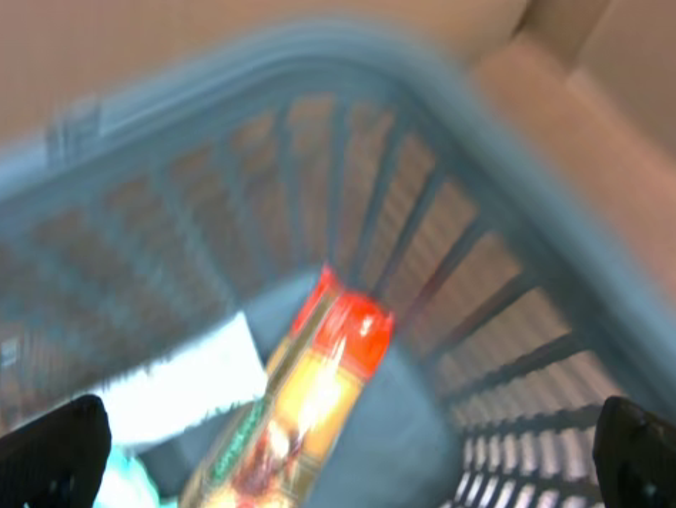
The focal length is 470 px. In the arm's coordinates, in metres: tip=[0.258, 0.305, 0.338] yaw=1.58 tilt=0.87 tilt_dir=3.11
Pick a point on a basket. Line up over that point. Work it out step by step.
Basket: at (310, 150)
Going straight down, the gripper lands at: (322, 449)
Error right in the picture ≈ -0.014 m
Error up in the picture ≈ 0.166 m
Picture right, in the arm's axes = (cos(yaw), sin(yaw)) = (cos(1.58), sin(1.58)) = (-0.009, 1.000)
Picture up, in the arm's axes = (-sin(yaw), cos(yaw)) = (-1.000, -0.009)
Move = error right × picture right + error up × picture up = -0.014 × (-0.009, 1.000) + 0.166 × (-1.000, -0.009) = (-0.166, -0.015) m
New position = tip + move = (0.258, 0.305) + (-0.166, -0.015) = (0.092, 0.290) m
Distance to move = √((-0.166)² + (-0.015)²) = 0.167 m
Already lined up (within 0.02 m)? 0.167 ≥ 0.02, so no
